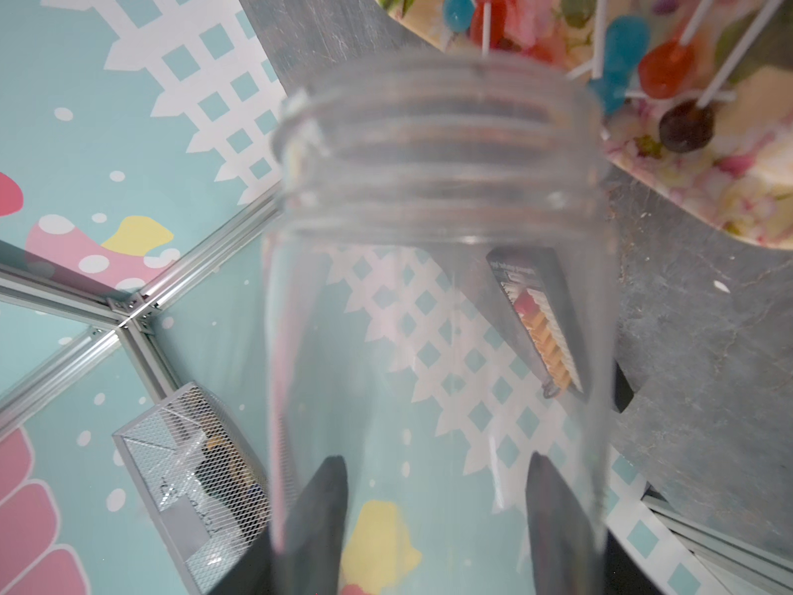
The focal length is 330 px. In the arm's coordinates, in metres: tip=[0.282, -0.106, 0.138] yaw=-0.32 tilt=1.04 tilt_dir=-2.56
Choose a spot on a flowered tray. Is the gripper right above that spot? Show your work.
Flowered tray: at (761, 184)
Going straight down, the gripper lands at: (685, 190)
Offset right in the image ≈ 0.013 m
Offset up in the image ≈ 0.021 m
Image right, in the arm's axes = (cos(yaw), sin(yaw)) = (cos(-0.32), sin(-0.32)) = (0.949, -0.315)
Image up, in the arm's axes = (-sin(yaw), cos(yaw)) = (0.315, 0.949)
Move = offset right · image right + offset up · image up = 0.013 · (0.949, -0.315) + 0.021 · (0.315, 0.949) = (0.019, 0.016) m
Goal = tip + move = (0.282, -0.106) + (0.019, 0.016) = (0.301, -0.090) m
Distance to move = √(0.019² + 0.016²) = 0.025 m
Lined up (within 0.02 m)? 0.025 ≥ 0.02, so no
